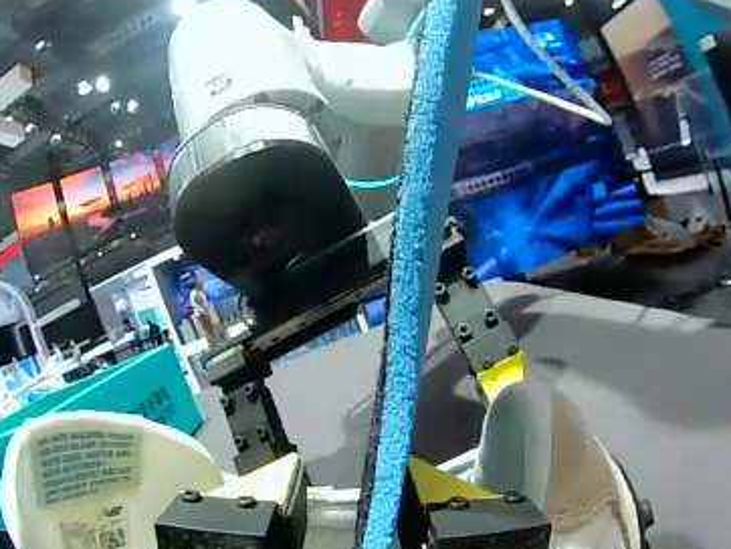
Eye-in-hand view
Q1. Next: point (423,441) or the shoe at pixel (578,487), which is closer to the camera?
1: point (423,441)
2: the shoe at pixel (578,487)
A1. 2

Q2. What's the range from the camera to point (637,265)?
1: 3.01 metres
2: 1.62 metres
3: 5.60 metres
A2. 1

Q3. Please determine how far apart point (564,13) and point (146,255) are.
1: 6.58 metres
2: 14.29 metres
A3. 1

